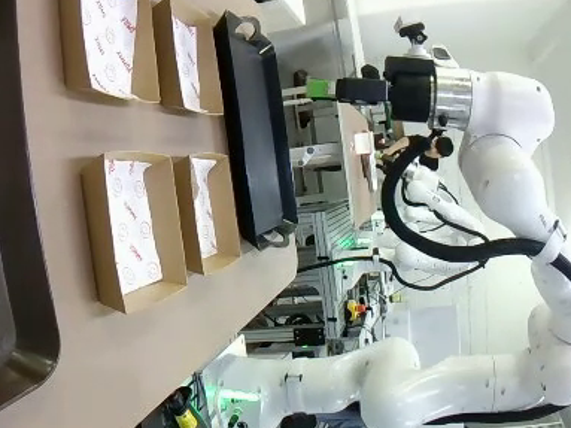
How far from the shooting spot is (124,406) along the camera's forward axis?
0.470 metres

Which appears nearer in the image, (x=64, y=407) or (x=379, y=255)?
(x=64, y=407)

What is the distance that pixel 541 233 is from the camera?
0.659 m

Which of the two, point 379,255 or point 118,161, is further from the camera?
point 379,255

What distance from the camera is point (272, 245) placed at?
0.929 meters

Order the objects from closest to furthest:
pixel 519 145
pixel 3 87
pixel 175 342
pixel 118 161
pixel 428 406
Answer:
pixel 3 87 < pixel 118 161 < pixel 175 342 < pixel 519 145 < pixel 428 406

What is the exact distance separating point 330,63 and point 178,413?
3979 millimetres

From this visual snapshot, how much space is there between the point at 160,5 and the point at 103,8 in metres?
0.124

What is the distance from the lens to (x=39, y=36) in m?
0.413

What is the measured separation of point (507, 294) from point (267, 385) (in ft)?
11.754

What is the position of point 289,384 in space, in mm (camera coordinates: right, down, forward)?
(10, 329, 1013)

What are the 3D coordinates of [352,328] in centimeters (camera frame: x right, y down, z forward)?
(35.5, 59.7, 277.1)

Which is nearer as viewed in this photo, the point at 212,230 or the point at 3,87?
the point at 3,87

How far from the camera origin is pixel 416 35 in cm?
70.9

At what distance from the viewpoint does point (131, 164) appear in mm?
545

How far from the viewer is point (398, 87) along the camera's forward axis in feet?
2.258

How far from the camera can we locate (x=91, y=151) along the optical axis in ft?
1.560

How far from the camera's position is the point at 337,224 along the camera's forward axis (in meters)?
2.864

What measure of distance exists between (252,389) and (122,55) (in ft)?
2.292

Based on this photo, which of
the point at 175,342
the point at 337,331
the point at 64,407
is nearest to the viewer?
the point at 64,407

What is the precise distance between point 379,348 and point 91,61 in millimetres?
782

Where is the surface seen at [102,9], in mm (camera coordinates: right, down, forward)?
(-185, -216, 512)

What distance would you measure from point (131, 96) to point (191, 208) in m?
0.153
